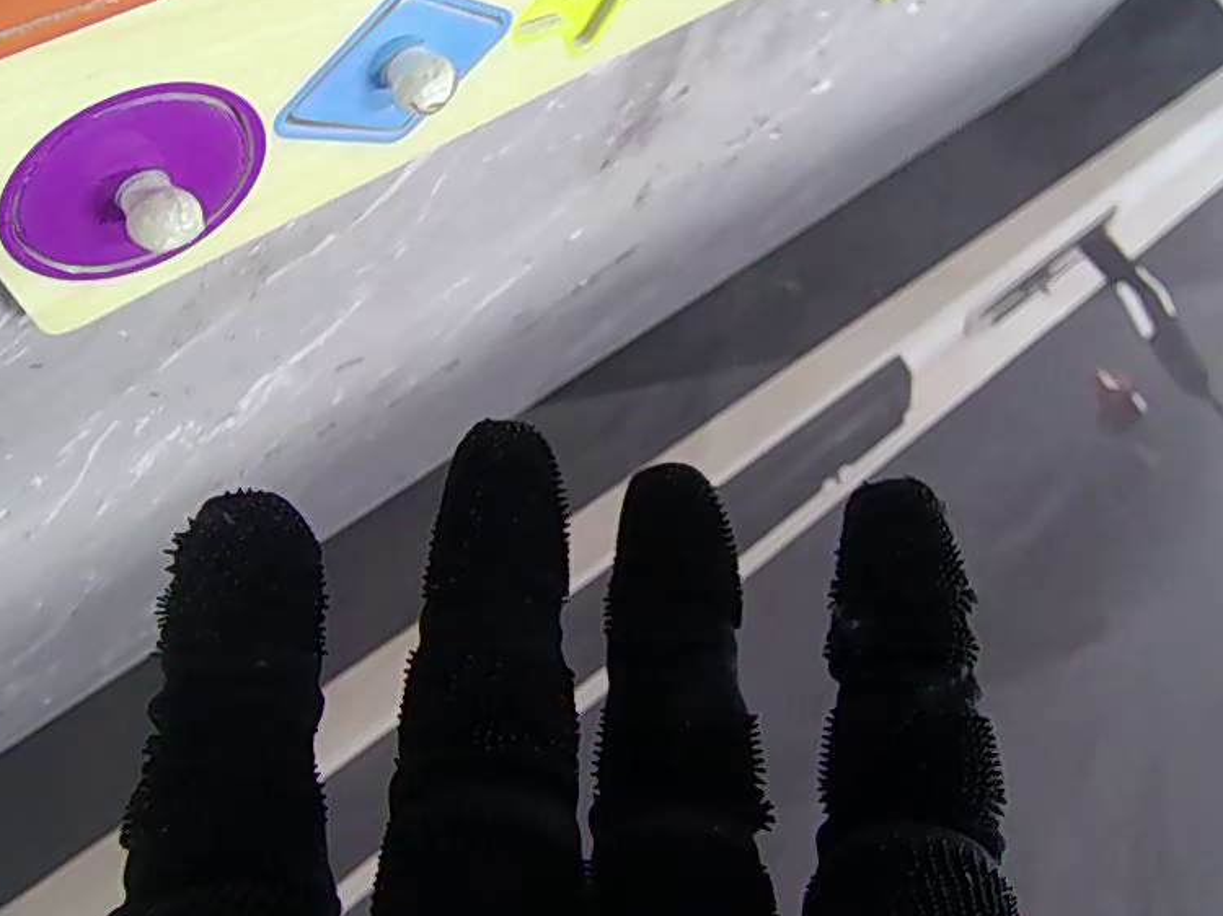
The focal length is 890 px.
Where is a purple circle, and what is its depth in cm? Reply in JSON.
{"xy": [181, 131], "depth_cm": 15.8}
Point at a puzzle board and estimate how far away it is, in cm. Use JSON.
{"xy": [137, 82], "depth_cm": 14.3}
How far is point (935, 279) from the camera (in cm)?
71.3
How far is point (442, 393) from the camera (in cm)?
42.1
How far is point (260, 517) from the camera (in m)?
0.100
